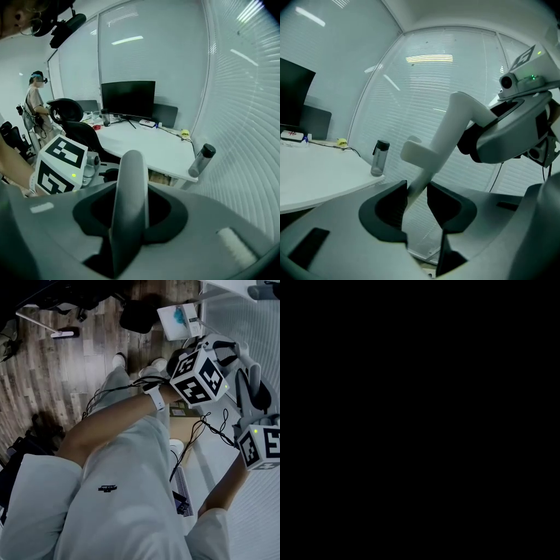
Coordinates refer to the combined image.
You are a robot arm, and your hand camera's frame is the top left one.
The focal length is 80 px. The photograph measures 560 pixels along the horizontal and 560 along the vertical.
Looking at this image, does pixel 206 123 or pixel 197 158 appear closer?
pixel 197 158

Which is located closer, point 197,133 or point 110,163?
point 110,163

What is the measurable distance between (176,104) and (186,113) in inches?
5.56

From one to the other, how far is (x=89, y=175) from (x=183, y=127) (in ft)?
3.324

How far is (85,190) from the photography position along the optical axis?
65mm

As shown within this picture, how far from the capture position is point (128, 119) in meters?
1.046

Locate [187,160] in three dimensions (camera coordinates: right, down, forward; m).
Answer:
(0.338, 0.146, 0.539)

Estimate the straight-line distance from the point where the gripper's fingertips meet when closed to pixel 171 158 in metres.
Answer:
0.510

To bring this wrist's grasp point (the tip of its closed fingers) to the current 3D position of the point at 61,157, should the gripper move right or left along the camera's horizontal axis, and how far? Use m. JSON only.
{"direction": "left", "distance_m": 0.077}

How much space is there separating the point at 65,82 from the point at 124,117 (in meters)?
1.610

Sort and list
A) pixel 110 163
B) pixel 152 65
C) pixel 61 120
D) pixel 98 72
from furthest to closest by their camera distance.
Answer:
pixel 98 72 → pixel 152 65 → pixel 61 120 → pixel 110 163

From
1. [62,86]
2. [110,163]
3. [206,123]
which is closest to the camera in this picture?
[110,163]

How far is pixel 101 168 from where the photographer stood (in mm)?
149

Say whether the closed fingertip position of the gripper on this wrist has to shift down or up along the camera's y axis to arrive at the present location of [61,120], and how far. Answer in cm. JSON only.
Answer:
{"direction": "up", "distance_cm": 17.8}

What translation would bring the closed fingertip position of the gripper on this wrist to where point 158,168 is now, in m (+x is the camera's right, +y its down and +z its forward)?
(0.133, 0.115, 0.377)

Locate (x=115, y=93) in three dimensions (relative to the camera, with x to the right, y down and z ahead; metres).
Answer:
(-0.256, -0.512, 0.805)

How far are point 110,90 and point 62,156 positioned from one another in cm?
95.1

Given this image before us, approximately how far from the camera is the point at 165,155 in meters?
0.575

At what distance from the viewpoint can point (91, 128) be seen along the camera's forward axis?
39.5 cm

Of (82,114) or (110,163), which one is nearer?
(110,163)

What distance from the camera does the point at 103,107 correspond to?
0.937m

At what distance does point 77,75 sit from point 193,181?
199.9cm

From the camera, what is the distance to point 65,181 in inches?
2.54

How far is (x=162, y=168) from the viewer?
48.0 centimetres

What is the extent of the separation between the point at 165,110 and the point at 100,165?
84.7cm

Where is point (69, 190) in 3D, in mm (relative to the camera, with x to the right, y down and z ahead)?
(-79, 59, 67)

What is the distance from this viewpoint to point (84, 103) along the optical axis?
117.1cm
